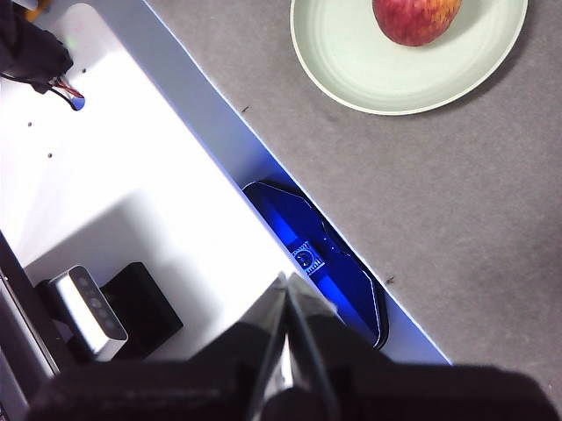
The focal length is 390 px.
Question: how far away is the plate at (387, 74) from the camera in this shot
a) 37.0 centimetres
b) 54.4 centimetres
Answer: a) 37.0 centimetres

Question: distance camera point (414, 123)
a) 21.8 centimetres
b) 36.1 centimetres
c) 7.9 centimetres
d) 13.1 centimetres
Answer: b) 36.1 centimetres

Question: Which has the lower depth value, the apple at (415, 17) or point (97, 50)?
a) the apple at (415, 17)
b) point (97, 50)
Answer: a) the apple at (415, 17)

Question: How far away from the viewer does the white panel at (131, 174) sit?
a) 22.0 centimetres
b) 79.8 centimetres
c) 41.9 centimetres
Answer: c) 41.9 centimetres

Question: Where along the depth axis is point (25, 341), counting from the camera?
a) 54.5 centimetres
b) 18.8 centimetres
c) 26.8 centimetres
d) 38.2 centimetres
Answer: c) 26.8 centimetres

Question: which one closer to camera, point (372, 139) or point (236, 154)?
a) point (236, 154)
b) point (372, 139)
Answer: b) point (372, 139)

